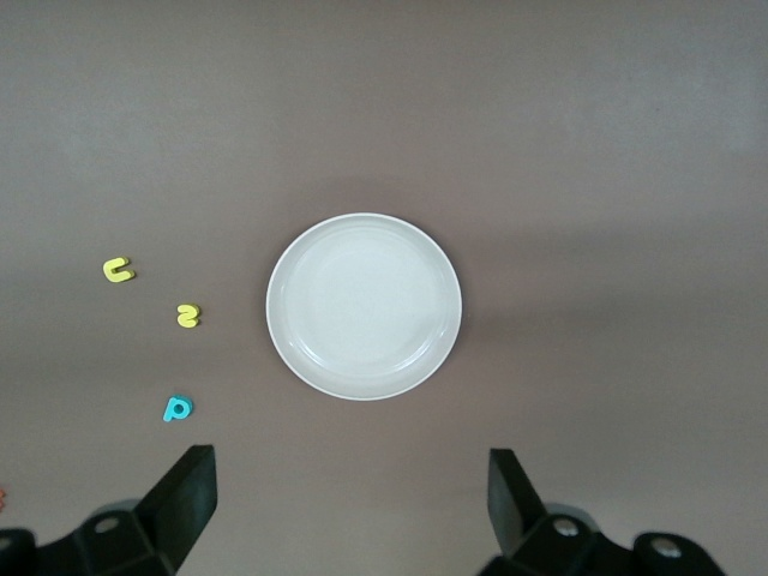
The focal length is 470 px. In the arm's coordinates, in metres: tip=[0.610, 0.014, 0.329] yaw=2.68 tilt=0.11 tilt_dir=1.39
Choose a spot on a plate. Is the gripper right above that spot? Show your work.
Plate: pixel (364, 293)
Spot straight below the gripper: (364, 279)
Gap right in the image ≈ 0.000 m
Gap up in the image ≈ -0.016 m
Image right, in the arm's axes = (cos(yaw), sin(yaw)) = (cos(2.68), sin(2.68)) = (-0.895, 0.445)
Image up, in the arm's axes = (-sin(yaw), cos(yaw)) = (-0.445, -0.895)
Move = gap right * image right + gap up * image up = 0.000 * (-0.895, 0.445) + (-0.016) * (-0.445, -0.895) = (0.007, 0.014) m
Goal = tip + move = (0.610, 0.014) + (0.007, 0.014) = (0.617, 0.028) m
Length of the move = sqrt(0.007^2 + 0.014^2) = 0.016 m
Lined up (within 0.02 m)? 0.016 < 0.02, so yes
